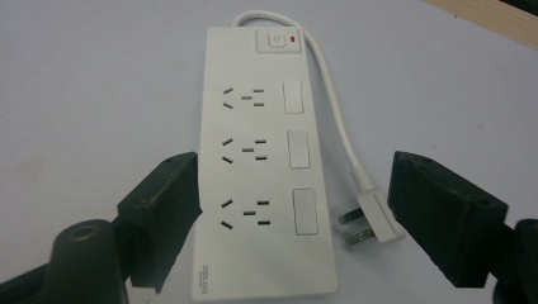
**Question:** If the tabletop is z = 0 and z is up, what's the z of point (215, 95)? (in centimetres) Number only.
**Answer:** 2.3

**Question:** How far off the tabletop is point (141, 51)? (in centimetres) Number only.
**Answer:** 0.0

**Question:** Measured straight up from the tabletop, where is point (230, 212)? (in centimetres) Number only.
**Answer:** 2.4

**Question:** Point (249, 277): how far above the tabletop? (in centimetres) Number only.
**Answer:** 2.4

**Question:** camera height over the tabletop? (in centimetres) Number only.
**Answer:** 20.0

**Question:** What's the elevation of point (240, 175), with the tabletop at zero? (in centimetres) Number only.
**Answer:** 2.4

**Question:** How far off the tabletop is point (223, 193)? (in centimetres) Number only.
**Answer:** 2.4

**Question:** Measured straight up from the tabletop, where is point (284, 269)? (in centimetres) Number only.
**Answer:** 2.4

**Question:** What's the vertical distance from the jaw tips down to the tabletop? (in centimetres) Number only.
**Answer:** 9.5

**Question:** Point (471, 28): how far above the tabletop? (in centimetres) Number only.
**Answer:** 0.0

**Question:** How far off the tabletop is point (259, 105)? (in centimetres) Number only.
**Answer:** 2.4

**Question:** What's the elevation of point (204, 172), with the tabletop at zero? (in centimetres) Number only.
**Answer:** 2.4

